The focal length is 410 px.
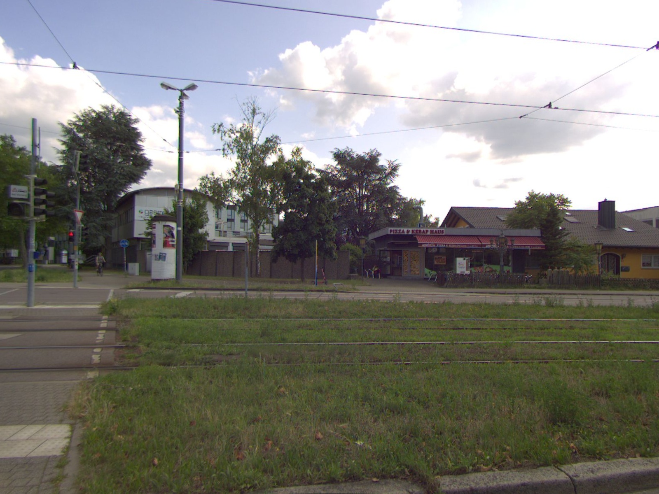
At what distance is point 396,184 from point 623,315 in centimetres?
4813

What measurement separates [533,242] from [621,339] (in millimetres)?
24471

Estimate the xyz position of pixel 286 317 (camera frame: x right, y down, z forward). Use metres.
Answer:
(-1.07, 1.68, 10.05)

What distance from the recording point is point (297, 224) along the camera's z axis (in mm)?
31413

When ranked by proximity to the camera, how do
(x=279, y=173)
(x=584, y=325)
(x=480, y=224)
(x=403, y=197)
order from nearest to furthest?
(x=584, y=325), (x=279, y=173), (x=480, y=224), (x=403, y=197)

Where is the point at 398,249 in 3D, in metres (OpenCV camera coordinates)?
(6.04, 0.20, 35.36)

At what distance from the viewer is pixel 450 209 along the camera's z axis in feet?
145

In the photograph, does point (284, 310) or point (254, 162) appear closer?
point (284, 310)

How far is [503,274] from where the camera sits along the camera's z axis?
1069 inches

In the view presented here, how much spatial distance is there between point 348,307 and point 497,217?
108 ft

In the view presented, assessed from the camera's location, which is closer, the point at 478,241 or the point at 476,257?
the point at 478,241

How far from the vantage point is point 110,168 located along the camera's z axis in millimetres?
43626

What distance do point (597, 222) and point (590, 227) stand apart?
2564mm

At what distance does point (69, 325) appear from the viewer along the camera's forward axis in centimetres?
826

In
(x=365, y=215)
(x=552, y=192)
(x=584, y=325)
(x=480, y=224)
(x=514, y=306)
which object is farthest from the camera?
(x=365, y=215)

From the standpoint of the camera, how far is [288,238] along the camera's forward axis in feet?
90.9

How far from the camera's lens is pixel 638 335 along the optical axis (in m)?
8.29

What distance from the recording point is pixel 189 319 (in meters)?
9.18

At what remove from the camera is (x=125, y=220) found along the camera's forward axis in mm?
50653

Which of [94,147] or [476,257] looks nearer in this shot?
[476,257]

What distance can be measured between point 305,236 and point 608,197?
101 ft

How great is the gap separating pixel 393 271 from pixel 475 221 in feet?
32.3

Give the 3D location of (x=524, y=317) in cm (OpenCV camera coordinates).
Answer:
(512, 178, 1057)
